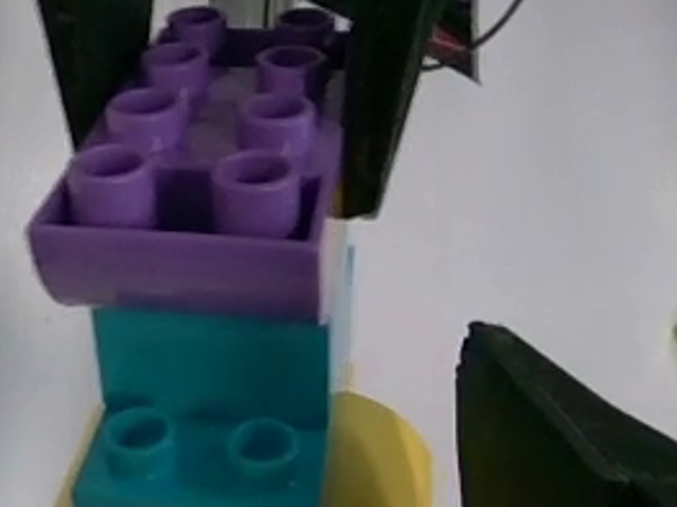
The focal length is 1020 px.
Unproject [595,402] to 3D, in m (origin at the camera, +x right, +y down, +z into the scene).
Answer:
(0.028, 0.017, 0.117)

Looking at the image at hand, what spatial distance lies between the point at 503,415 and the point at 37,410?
27.8 centimetres

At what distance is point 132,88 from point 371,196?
0.04m

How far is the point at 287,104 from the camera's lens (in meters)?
0.12

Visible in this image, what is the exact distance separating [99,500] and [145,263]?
3.0 cm

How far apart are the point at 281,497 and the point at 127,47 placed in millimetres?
65

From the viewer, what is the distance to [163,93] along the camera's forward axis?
126mm

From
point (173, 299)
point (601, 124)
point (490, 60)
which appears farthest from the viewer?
point (601, 124)

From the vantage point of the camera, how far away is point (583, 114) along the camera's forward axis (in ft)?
2.07

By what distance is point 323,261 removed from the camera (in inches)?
4.26

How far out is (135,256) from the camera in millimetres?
108

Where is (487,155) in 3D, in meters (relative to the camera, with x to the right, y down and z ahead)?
(0.079, -0.053, 0.561)

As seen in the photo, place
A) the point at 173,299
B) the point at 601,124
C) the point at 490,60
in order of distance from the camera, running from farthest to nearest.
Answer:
1. the point at 601,124
2. the point at 490,60
3. the point at 173,299

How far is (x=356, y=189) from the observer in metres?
0.14

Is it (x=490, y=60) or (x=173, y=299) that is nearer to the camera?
(x=173, y=299)

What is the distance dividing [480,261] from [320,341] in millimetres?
433

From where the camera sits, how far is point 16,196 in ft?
1.24

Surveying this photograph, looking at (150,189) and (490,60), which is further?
(490,60)

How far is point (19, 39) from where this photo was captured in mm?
390

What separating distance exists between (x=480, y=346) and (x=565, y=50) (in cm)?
52.1

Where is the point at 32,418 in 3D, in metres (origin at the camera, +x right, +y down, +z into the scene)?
(-0.114, 0.061, 0.365)

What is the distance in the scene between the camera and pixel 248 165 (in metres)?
0.11
